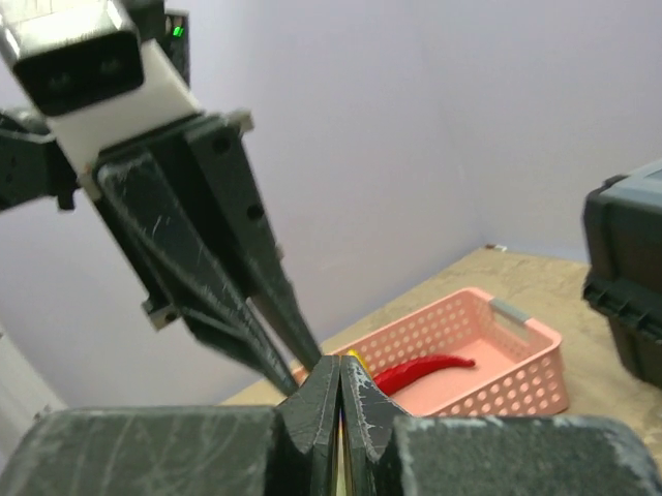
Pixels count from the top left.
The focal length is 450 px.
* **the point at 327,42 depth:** 0.83 meters.
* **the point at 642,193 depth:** 0.38 meters.
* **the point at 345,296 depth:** 0.89 meters.
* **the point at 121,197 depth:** 0.18 meters.
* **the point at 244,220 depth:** 0.19 meters.
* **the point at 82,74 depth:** 0.16 meters.
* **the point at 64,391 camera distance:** 0.73 meters.
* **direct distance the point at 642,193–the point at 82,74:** 0.42 meters.
